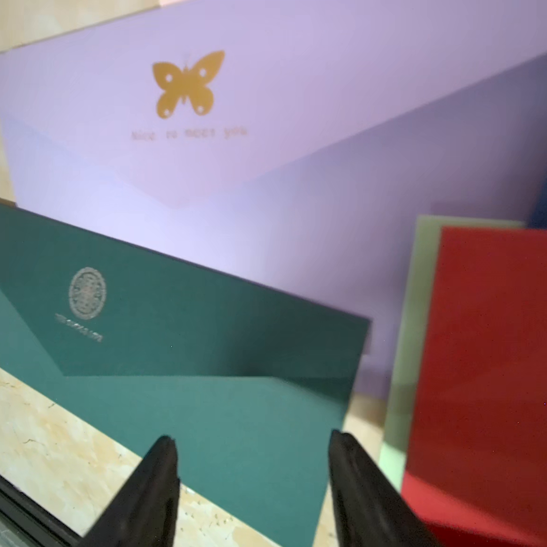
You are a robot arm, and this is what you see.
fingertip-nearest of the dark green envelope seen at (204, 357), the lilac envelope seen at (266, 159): dark green envelope
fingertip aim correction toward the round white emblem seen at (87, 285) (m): left: 0.081 / up: 0.014
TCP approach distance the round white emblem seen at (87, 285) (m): 0.070
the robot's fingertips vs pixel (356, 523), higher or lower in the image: higher
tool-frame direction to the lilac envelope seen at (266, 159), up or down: up
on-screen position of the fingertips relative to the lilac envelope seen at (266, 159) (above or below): below
